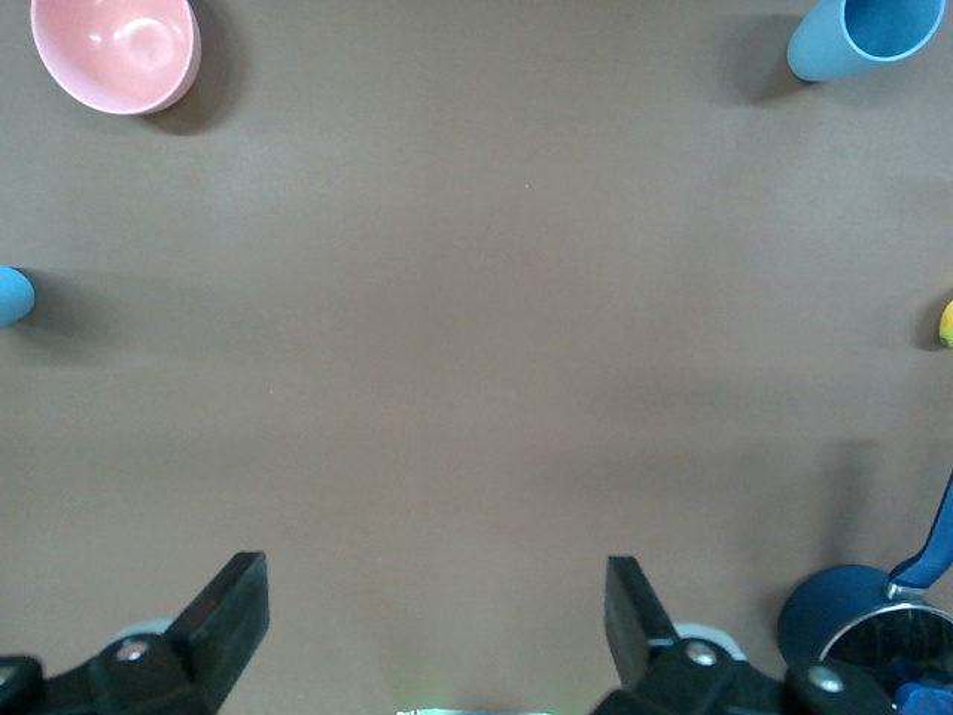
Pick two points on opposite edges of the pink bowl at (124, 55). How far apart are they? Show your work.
True size ≈ 13.2 cm
Edge pixels: (40, 57), (200, 57)
Size in pixels = 200 − 40 = 160 px
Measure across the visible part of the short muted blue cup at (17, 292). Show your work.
True size ≈ 4.9 cm
Edge pixels: (17, 271), (17, 321)
Size in pixels = 321 − 271 = 50 px
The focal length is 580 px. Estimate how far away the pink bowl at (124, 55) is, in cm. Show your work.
Depth = focal length × true size / size in pixels = 580 × 13.2 / 160 = 47.9 cm
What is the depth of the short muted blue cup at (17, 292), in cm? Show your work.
Depth = focal length × true size / size in pixels = 580 × 4.9 / 50 = 56.8 cm
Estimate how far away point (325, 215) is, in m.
0.569
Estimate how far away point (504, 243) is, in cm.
57.5
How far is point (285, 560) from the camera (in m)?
0.650
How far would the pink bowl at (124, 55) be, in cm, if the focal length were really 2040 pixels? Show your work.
Depth = focal length × true size / size in pixels = 2040 × 13.2 / 160 = 168.3 cm
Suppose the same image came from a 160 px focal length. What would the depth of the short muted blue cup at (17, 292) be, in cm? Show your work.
Depth = focal length × true size / size in pixels = 160 × 4.9 / 50 = 15.7 cm
